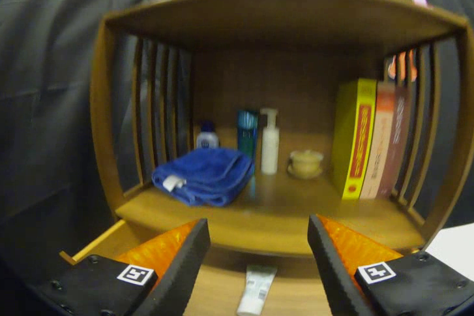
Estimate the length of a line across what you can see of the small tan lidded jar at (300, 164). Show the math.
Physical span ≈ 9.4 cm
Edge pixels: (287, 164), (322, 164)
Span in pixels = 322 − 287 = 35 px
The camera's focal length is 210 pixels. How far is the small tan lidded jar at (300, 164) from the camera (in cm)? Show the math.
Depth = focal length × physical span / span in pixels = 210 × 9.4 / 35 = 56.4 cm
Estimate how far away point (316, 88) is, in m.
0.57
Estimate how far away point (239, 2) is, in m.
0.27
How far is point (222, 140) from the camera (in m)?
0.64
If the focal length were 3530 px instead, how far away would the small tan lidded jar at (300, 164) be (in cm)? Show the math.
Depth = focal length × physical span / span in pixels = 3530 × 9.4 / 35 = 948.1 cm
